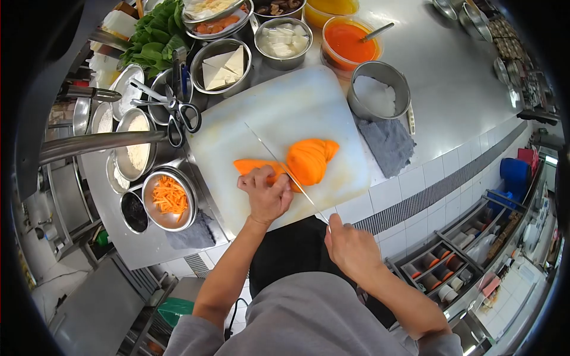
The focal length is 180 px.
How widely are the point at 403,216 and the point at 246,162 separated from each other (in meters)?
1.57

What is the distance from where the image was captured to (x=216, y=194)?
0.43m

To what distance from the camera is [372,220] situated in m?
1.43

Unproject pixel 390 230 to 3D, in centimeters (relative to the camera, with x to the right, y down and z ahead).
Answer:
(89.3, 36.5, 143.8)

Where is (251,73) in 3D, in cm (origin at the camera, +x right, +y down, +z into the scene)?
(-9.7, -28.9, 37.7)

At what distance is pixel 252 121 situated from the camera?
0.39m

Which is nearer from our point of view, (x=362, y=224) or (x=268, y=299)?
(x=268, y=299)

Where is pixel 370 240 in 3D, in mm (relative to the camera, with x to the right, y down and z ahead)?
(141, 88, 292)

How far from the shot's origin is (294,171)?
412 mm

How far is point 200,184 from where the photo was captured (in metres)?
0.46

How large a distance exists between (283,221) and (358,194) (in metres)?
0.20

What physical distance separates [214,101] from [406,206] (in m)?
1.65

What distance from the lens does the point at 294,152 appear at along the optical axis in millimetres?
398

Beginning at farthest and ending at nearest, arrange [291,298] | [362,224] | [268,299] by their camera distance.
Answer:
[362,224] → [268,299] → [291,298]

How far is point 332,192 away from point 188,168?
1.279ft

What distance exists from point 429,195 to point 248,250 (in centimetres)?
185.3

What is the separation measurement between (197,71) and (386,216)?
1608mm

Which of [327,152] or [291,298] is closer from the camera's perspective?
[291,298]

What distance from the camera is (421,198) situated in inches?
56.80

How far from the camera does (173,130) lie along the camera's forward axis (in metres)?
0.31

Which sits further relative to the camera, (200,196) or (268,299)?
(200,196)

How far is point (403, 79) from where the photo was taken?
29.3 centimetres

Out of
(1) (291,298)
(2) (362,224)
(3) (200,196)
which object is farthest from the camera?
(2) (362,224)
